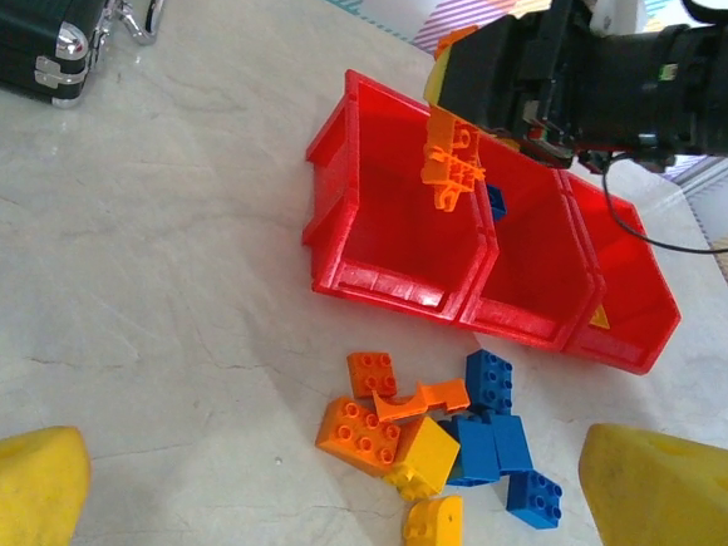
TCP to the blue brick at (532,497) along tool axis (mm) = 174
